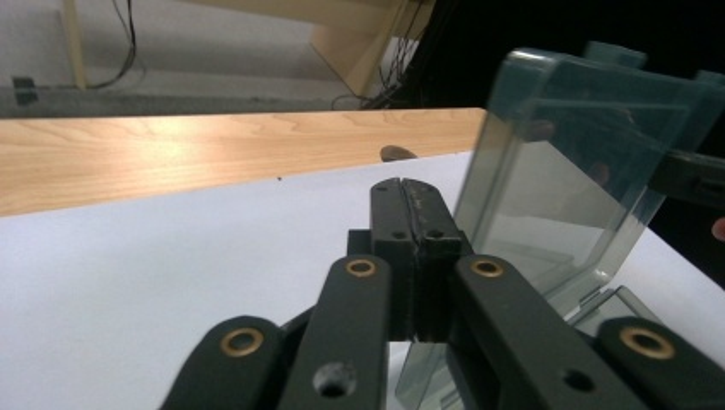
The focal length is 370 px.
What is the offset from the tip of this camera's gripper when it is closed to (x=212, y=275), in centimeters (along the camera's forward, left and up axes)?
(8.2, 8.8, -3.5)

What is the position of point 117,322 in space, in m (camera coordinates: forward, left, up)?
(0.162, 0.108, -0.051)

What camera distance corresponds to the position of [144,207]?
0.678ft

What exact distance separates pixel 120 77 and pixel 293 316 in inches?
61.25

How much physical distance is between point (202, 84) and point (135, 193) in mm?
1466

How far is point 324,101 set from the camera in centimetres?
175.6

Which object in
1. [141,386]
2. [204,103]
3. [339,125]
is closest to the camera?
[141,386]

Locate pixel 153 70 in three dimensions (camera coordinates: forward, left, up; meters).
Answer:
(1.468, 0.835, 0.536)

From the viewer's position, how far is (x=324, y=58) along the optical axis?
206.8 cm

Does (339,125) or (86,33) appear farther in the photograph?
(86,33)

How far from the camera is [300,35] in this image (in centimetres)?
217.0

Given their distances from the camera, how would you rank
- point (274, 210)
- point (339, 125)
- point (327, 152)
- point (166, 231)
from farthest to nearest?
point (339, 125) → point (327, 152) → point (274, 210) → point (166, 231)

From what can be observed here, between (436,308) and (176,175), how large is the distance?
23.4 cm

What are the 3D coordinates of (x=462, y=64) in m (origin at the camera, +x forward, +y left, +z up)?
(1.265, -0.341, 0.483)

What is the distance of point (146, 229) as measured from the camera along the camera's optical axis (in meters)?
0.198

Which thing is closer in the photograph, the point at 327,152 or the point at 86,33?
the point at 327,152

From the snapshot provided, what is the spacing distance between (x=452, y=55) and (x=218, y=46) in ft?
3.726

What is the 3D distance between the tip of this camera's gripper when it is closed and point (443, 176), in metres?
0.244

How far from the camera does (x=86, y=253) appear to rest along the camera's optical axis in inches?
6.98

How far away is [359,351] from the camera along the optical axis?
5.4 centimetres

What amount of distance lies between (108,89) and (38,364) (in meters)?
1.481

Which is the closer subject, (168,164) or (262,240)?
(262,240)

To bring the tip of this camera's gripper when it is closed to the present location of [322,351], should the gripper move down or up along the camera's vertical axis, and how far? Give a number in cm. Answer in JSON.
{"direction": "down", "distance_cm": 1.9}

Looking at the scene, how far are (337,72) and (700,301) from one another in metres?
1.878

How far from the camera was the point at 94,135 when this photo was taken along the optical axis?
25.5cm

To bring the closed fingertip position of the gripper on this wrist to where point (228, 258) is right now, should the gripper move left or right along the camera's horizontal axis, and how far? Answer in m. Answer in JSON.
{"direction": "left", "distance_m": 0.084}

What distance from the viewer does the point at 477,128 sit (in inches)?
19.45
